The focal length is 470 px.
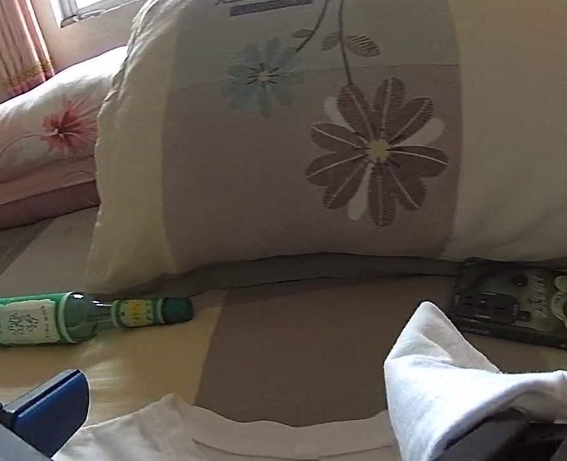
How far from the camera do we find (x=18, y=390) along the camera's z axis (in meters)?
0.351

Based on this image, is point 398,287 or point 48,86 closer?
point 398,287

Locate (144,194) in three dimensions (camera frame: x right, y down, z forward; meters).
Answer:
(-0.118, -0.032, 0.394)

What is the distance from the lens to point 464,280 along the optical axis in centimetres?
34.6

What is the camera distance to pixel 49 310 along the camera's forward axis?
1.272 feet

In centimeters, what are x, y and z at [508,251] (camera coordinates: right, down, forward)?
(17.5, 1.3, 34.2)

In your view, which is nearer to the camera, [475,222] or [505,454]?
[505,454]

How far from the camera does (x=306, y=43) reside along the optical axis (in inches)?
14.03

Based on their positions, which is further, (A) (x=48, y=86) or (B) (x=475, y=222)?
(A) (x=48, y=86)

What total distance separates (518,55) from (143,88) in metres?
0.318

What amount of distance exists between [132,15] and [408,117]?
2.141 m

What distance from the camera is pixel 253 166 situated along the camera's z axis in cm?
36.3

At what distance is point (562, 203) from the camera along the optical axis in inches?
12.18

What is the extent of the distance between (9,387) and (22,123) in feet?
1.321

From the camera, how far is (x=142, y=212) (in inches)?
15.69

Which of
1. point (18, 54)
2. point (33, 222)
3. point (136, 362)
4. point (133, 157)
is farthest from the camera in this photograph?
point (18, 54)

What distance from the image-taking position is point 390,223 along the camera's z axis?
0.348m

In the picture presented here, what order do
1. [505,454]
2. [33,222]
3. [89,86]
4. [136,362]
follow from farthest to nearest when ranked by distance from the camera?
[33,222] > [89,86] > [136,362] > [505,454]

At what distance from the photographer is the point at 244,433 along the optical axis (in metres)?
0.268

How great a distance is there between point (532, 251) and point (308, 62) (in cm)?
22.5

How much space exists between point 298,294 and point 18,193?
0.523 meters

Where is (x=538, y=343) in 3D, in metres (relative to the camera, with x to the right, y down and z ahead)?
(0.175, 0.073, 0.285)

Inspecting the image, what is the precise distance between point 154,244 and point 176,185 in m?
0.059
